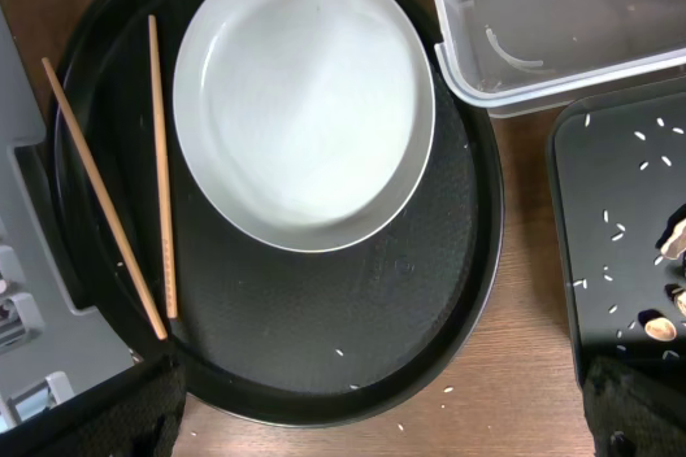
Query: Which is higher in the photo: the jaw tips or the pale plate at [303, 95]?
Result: the pale plate at [303, 95]
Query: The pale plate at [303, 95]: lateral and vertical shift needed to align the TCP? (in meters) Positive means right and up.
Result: -0.056, 0.030
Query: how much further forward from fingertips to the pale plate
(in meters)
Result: 0.230
